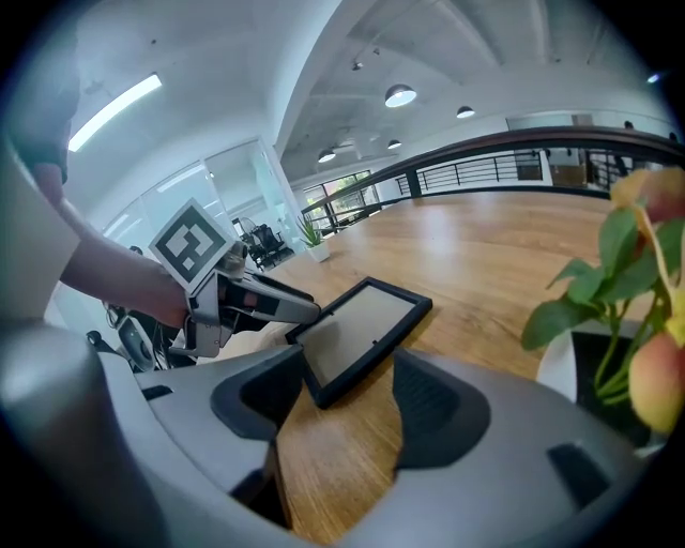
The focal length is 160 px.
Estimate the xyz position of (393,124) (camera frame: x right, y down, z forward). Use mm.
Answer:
(1600, -4725, 4147)

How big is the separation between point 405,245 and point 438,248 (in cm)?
7.7

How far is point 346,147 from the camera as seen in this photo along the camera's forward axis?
4.175 meters

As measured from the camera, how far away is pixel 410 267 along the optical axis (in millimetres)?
255

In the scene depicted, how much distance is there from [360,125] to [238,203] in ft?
13.306

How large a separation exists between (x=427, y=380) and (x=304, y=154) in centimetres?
517.2

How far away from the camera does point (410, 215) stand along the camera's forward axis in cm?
52.8

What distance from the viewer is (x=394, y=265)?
0.911 ft

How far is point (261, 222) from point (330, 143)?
2916 millimetres

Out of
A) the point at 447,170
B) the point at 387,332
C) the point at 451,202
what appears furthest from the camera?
the point at 447,170

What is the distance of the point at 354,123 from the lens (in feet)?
12.101

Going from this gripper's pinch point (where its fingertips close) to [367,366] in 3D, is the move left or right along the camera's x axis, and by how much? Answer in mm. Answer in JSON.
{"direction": "right", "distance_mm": 27}

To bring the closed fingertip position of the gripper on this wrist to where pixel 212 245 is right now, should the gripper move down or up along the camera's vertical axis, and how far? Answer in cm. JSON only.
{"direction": "up", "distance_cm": 7.3}

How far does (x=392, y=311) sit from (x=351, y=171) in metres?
5.905

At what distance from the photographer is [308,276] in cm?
37.9

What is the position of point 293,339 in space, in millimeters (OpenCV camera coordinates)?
(-63, 89, 187)

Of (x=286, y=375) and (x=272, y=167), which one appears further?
(x=272, y=167)

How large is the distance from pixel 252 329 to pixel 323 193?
17.837ft

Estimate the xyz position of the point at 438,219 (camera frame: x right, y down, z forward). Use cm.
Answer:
(25.7, -13.3, 39.7)

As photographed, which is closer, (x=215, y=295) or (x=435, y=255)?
(x=215, y=295)

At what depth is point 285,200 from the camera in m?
2.400

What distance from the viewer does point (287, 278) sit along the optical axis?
0.426 m

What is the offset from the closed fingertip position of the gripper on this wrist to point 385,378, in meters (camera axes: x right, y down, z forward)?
(0.042, 0.041, 0.014)

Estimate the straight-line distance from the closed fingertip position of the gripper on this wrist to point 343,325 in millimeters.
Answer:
80

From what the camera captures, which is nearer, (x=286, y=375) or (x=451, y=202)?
(x=286, y=375)

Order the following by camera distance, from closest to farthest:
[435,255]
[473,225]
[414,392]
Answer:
[414,392], [435,255], [473,225]

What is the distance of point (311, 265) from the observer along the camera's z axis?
0.439m
